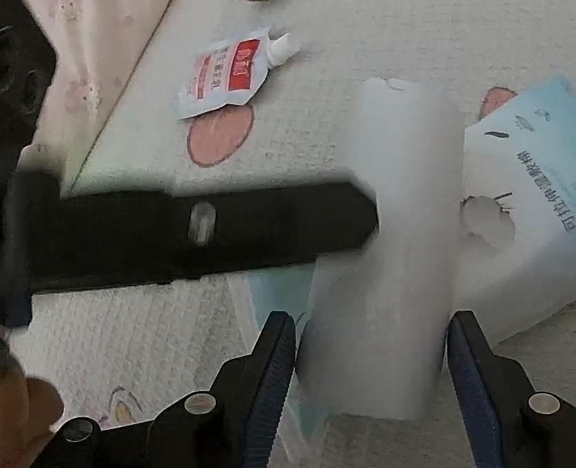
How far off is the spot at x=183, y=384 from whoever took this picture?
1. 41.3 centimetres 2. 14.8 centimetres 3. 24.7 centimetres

3

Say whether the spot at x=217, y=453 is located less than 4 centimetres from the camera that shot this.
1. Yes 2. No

2

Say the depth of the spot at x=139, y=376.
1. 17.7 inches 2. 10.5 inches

2

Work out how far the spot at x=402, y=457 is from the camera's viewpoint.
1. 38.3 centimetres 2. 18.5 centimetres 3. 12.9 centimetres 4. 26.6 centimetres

2

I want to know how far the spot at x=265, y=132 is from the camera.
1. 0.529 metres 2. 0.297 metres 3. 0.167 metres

2

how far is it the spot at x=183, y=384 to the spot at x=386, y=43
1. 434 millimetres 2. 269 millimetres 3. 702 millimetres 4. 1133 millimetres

2

